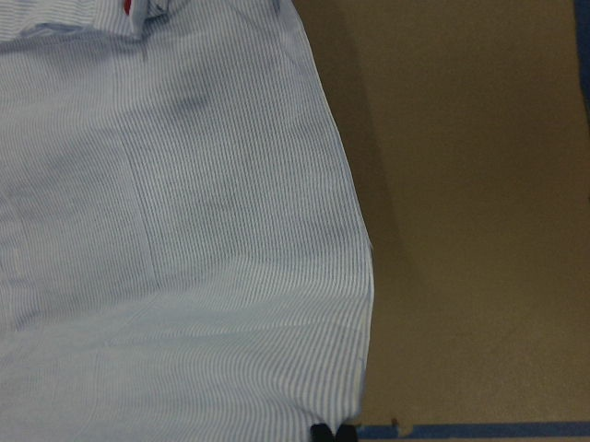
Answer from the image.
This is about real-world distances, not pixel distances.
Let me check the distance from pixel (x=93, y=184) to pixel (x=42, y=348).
~13.0 centimeters
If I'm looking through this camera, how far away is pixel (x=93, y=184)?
~30.1 centimeters
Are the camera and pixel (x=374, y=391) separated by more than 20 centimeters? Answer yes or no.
yes
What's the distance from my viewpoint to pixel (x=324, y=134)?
~26.2 centimeters
